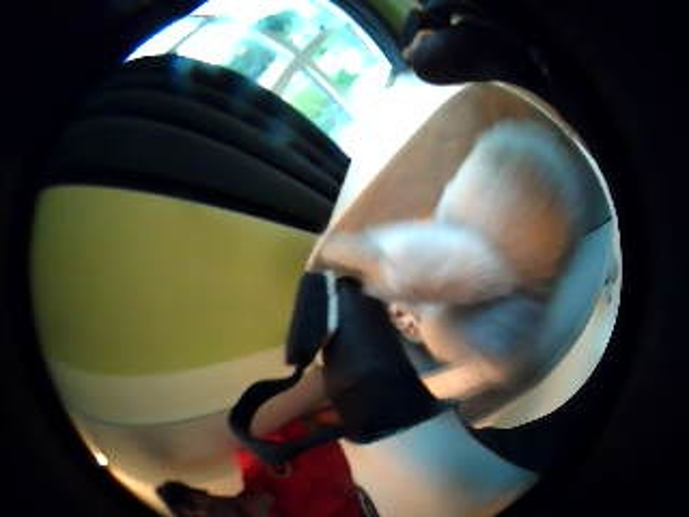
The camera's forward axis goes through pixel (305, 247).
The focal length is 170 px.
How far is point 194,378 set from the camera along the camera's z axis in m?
0.251

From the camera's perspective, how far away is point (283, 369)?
364 millimetres
